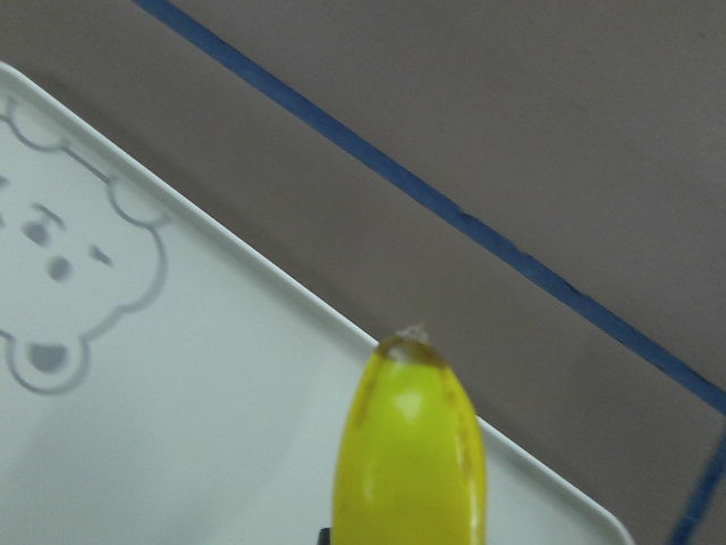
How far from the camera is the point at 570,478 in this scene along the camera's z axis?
0.259 meters

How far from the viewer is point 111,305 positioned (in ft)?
0.789

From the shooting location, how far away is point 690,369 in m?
0.267

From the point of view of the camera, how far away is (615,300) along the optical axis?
0.870 ft

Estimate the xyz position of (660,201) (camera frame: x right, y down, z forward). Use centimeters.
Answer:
(15.2, -3.8, 26.9)

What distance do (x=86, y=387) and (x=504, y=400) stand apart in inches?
7.68

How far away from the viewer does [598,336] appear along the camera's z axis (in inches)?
10.39

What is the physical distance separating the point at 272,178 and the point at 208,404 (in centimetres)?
11.0

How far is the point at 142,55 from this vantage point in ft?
0.818

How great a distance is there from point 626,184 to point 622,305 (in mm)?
62

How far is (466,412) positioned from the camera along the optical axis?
14.6 centimetres

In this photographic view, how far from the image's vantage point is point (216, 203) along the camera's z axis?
0.250 metres

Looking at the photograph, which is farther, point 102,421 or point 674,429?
point 674,429

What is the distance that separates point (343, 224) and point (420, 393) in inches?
5.08

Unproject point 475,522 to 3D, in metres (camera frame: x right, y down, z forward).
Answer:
(0.029, 0.064, 0.136)

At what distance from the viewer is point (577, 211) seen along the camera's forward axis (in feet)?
0.870

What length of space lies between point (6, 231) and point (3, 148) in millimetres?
38

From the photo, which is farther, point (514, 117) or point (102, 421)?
point (514, 117)

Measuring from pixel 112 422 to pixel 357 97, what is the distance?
0.625 feet

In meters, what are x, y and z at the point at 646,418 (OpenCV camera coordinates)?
(0.142, 0.072, 0.264)

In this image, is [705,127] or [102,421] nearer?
[102,421]
